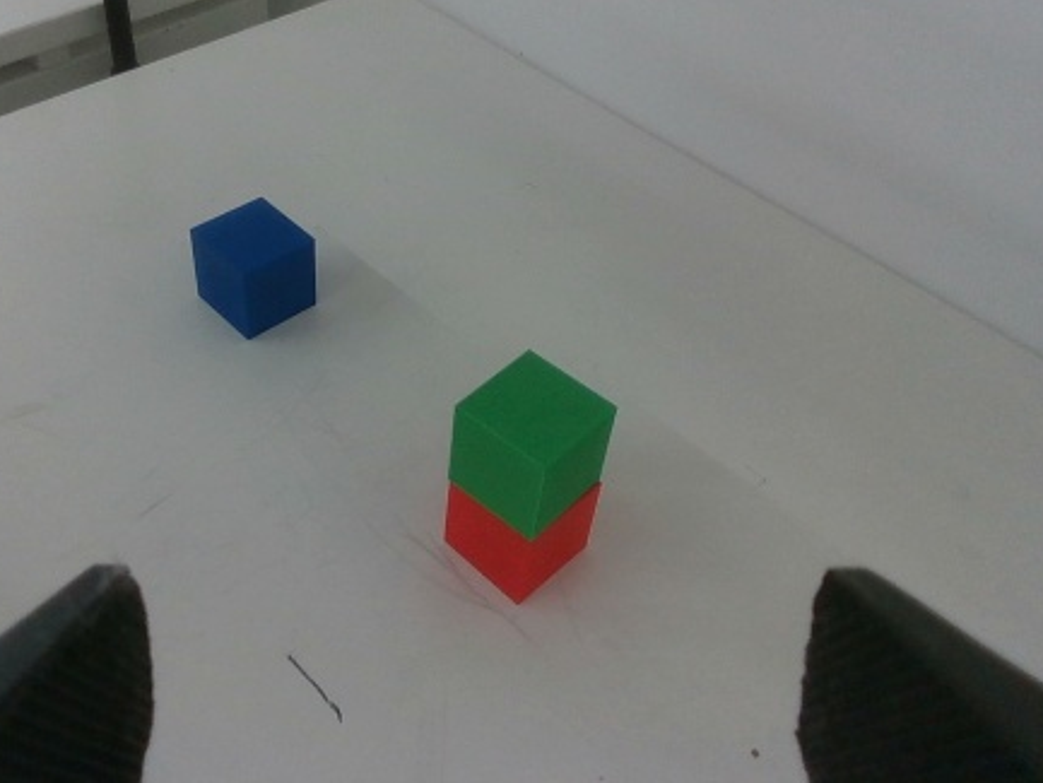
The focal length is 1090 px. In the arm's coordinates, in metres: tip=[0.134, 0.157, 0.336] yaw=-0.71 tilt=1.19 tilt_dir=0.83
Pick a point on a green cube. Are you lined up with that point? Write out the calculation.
Green cube: pixel (535, 420)
Spot straight below the gripper: below the image
Offset right in the image ≈ 0.055 m
Offset up in the image ≈ 0.254 m
Image right, in the arm's axes = (cos(yaw), sin(yaw)) = (cos(-0.71), sin(-0.71)) = (0.758, -0.652)
Image up, in the arm's axes = (-sin(yaw), cos(yaw)) = (0.652, 0.758)
Move = offset right × image right + offset up × image up = 0.055 × (0.758, -0.652) + 0.254 × (0.652, 0.758) = (0.207, 0.157) m
Goal = tip + move = (0.134, 0.157) + (0.207, 0.157) = (0.341, 0.314) m
Length of the move = √(0.207² + 0.157²) = 0.260 m
Lined up (within 0.02 m)? 0.260 ≥ 0.02, so no
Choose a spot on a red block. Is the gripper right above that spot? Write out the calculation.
Red block: pixel (514, 562)
Spot straight below the gripper: below the image
Offset right in the image ≈ 0.054 m
Offset up in the image ≈ 0.239 m
Image right, in the arm's axes = (cos(yaw), sin(yaw)) = (cos(-0.71), sin(-0.71)) = (0.758, -0.652)
Image up, in the arm's axes = (-sin(yaw), cos(yaw)) = (0.652, 0.758)
Move = offset right × image right + offset up × image up = 0.054 × (0.758, -0.652) + 0.239 × (0.652, 0.758) = (0.197, 0.146) m
Goal = tip + move = (0.134, 0.157) + (0.197, 0.146) = (0.331, 0.303) m
Length of the move = √(0.197² + 0.146²) = 0.245 m
Lined up (within 0.02 m)? 0.245 ≥ 0.02, so no
